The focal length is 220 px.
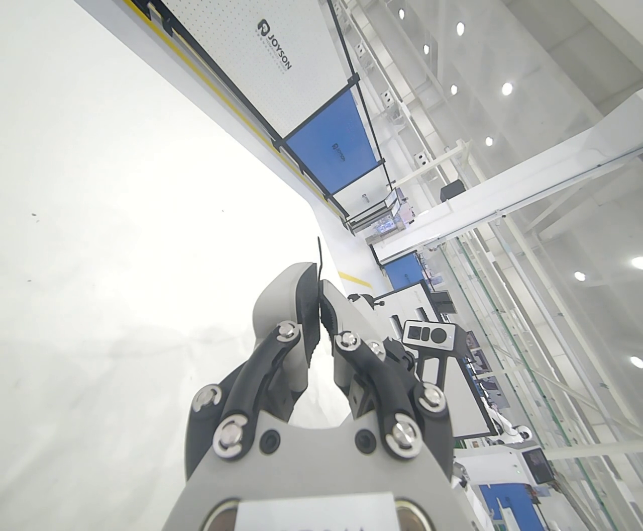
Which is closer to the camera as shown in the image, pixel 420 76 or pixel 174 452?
pixel 174 452

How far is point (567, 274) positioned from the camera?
348.2cm

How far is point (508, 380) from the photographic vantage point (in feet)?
13.376

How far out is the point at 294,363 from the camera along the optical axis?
9.3cm

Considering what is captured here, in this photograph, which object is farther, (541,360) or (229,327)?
(541,360)

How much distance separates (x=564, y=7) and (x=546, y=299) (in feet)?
12.570

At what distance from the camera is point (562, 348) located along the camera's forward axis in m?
3.668

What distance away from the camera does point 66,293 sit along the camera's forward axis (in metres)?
0.147

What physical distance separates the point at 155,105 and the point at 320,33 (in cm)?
179.8

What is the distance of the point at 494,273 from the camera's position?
4.268 meters

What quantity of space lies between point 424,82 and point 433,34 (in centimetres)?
65.4

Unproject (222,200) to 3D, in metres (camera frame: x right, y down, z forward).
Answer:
(-0.137, -0.103, 0.330)

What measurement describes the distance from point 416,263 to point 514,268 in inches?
72.82

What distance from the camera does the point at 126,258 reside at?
18.7cm

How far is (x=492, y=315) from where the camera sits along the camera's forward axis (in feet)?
13.990

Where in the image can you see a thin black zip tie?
(321, 261)

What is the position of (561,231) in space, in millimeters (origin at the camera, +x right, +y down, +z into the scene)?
(3711, -596, 3362)

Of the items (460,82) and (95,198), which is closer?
(95,198)
